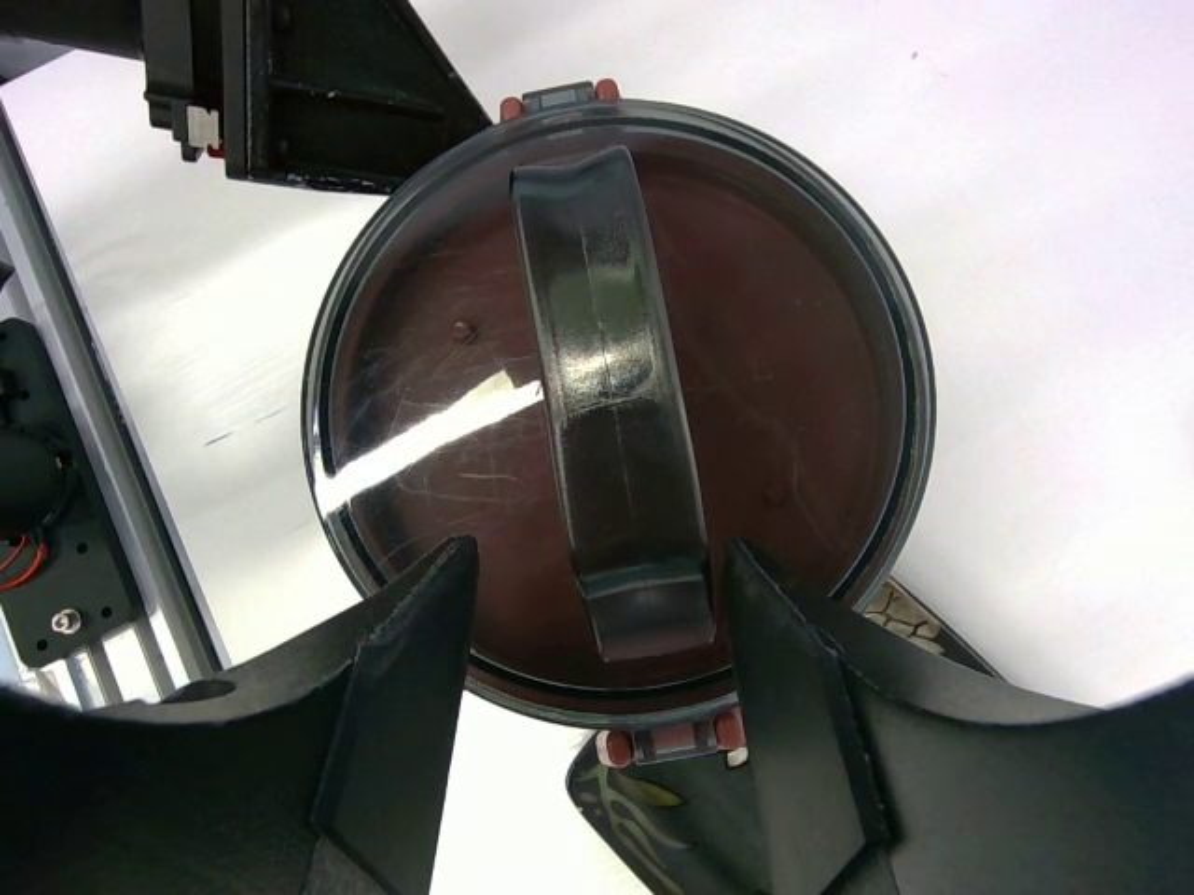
Prompt: Tell me which way the grey top lid at (803, 371) should move sideways to be centred in the frame.
Response: Left

Prompt: Keeping the grey top lid at (803, 371) where it is, which way must the handle at (612, 409) be moved to reach it, right or left?
Response: Right

Prompt: if the fingers only open to 10 mm, is the handle at (612, 409) too wide for them?
Response: Yes

